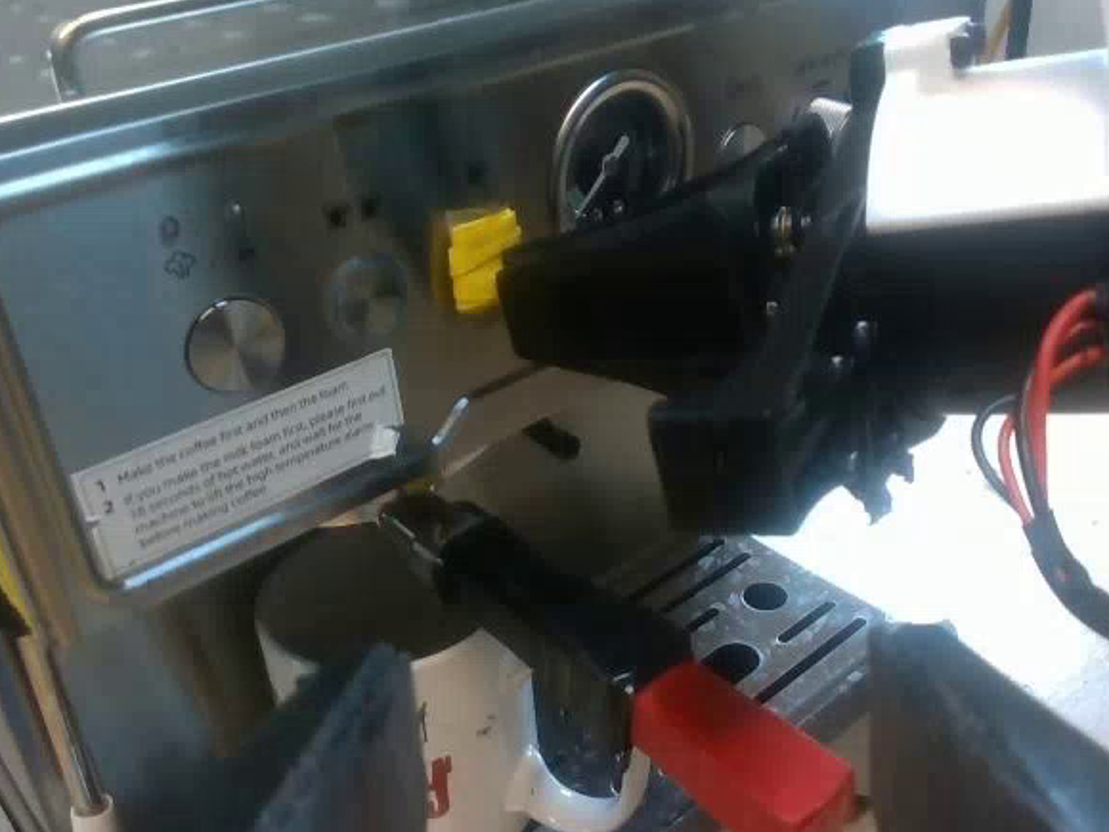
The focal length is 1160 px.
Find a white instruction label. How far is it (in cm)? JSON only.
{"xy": [226, 463], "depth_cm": 23.5}
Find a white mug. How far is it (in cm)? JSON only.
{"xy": [473, 756], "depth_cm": 34.9}
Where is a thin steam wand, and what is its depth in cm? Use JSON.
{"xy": [67, 767], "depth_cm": 35.0}
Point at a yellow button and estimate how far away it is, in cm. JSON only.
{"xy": [471, 259], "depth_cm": 25.8}
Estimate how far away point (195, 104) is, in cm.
20.5
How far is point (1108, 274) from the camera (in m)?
0.195
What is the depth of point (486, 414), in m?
0.281
